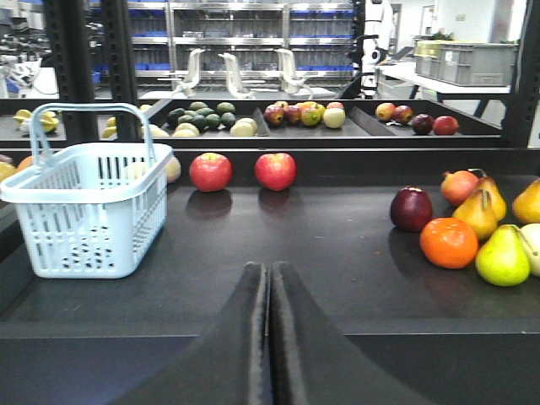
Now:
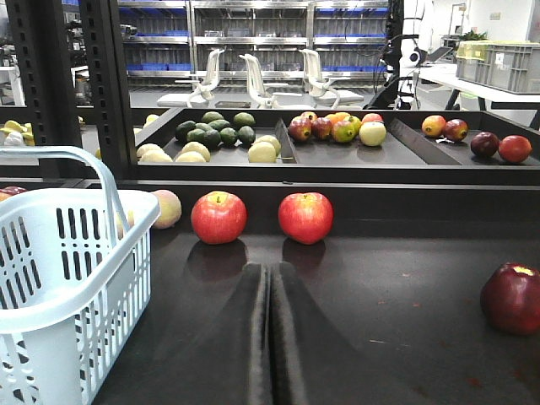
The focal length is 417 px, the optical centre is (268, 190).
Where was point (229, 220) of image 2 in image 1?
[218, 172]
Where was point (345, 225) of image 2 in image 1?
[306, 180]
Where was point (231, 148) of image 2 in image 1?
[216, 131]
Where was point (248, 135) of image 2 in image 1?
[230, 119]
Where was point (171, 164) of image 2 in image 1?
[169, 138]
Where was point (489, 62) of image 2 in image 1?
[441, 59]
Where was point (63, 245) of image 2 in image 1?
[102, 183]
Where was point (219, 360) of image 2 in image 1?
on the gripper
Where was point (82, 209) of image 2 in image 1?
[116, 157]
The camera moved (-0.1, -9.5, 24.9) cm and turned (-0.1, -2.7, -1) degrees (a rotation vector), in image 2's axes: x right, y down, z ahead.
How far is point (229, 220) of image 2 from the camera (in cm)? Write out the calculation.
In image 1: (218, 172)
Lens distortion: small
Without the rotation = (218, 172) rotated by (0.1, 2.7, 1) degrees = (238, 171)
Disparity in y = 171 - 220 = -49 px
Pixels from centre = 171 - 190 = -19 px
Depth = (focal length × move down - pixels from centre × move ahead) / disparity = (417 × (-9.5) - (-19) × 24.9) / (-49) = (-3961.5 - (-473.1)) / (-49) = -3488.4 / (-49) = 71.2 cm
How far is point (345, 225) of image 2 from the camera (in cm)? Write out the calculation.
In image 1: (306, 180)
Lens distortion: small
Without the rotation = (306, 180) rotated by (0.1, 2.7, 1) degrees = (326, 180)
Disparity in y = 180 - 225 = -45 px
Pixels from centre = 180 - 190 = -10 px
Depth = (focal length × move down - pixels from centre × move ahead) / disparity = (417 × (-9.5) - (-10) × 24.9) / (-45) = (-3961.5 - (-249)) / (-45) = -3712.5 / (-45) = 82.5 cm
